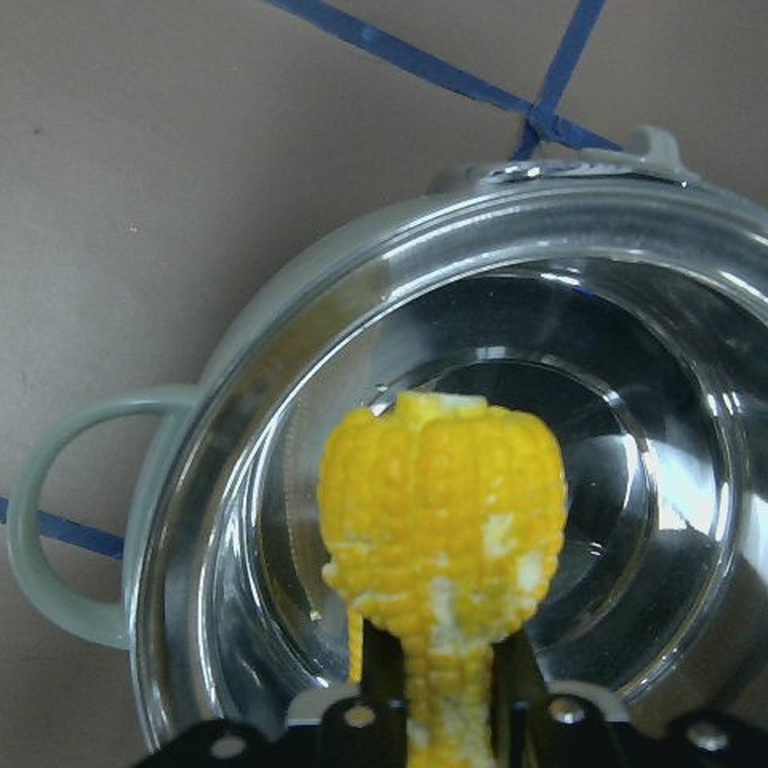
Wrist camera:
the corn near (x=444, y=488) height off gripper centerline, wrist view ... Up: 39 mm.
